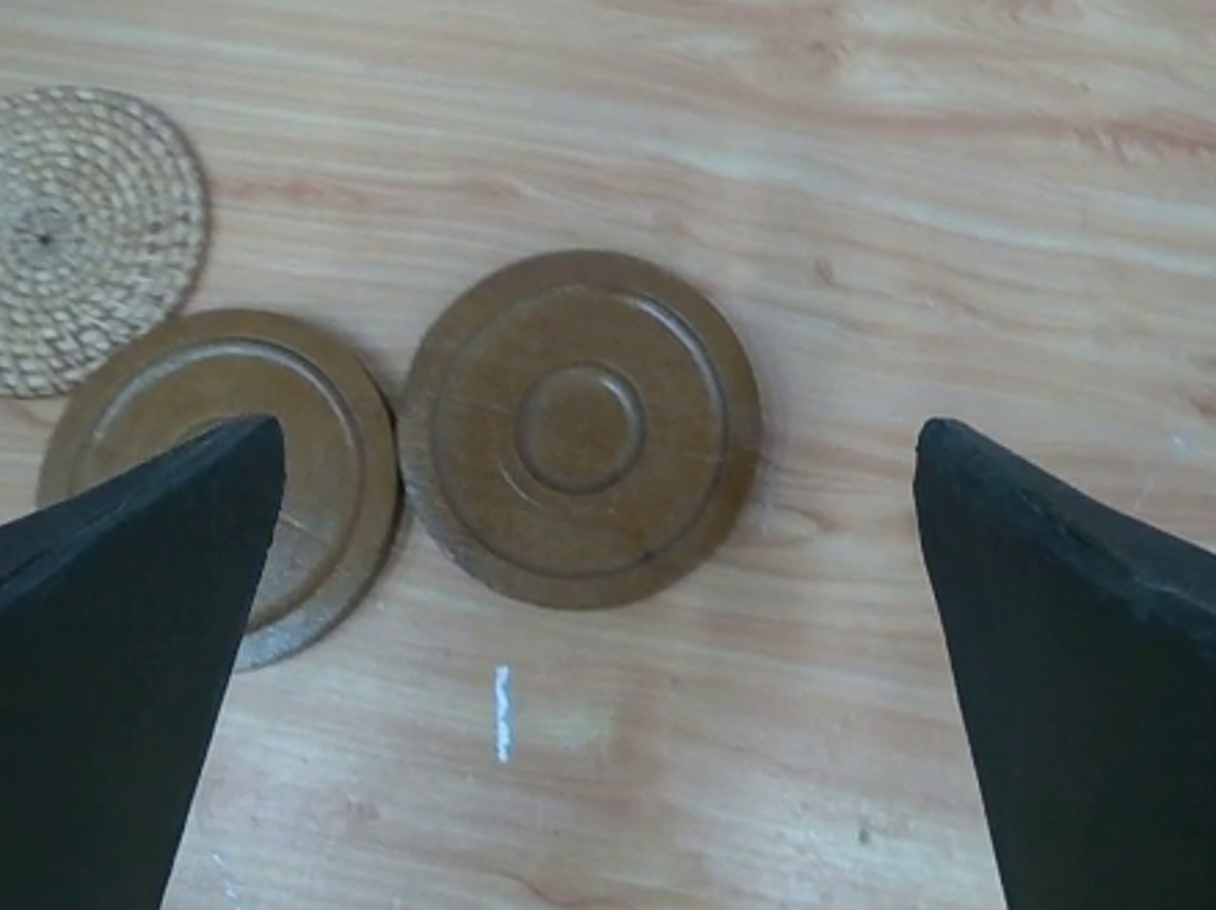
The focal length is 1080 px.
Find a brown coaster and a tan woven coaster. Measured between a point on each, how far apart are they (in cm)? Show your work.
Brown coaster: pixel (577, 434), depth ~ 32.4 cm
Tan woven coaster: pixel (45, 241), depth ~ 35.1 cm
Offset across the image ~ 18.7 cm
Depth offset = 35.1 - 32.4 = 2.7 cm
Straight-line distance = sqrt(offset across the image**2 + depth offset**2) = sqrt(18.7**2 + 2.7**2) = 18.9 cm
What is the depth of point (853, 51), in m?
0.364
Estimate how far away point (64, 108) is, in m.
0.364
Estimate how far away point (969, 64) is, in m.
0.361
